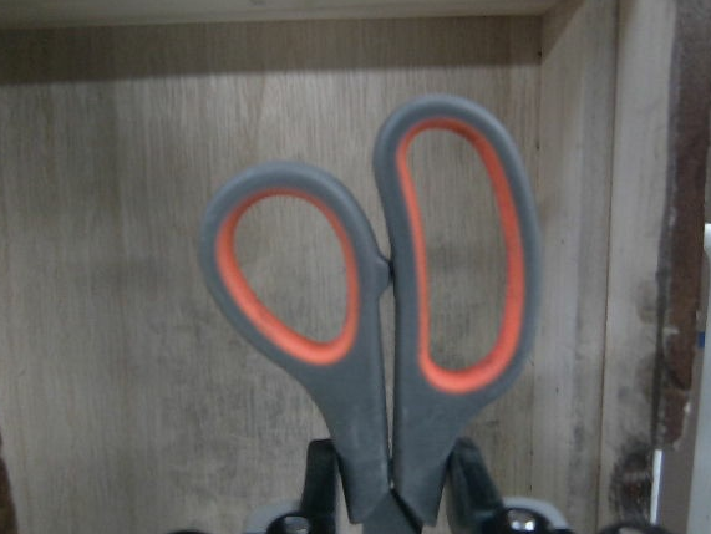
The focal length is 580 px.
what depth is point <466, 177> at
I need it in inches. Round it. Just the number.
8
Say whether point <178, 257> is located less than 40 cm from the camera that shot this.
yes
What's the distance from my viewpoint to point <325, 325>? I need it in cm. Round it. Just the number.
21
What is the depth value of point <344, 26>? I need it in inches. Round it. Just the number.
8
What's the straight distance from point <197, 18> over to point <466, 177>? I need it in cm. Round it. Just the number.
11
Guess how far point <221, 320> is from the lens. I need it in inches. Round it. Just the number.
8
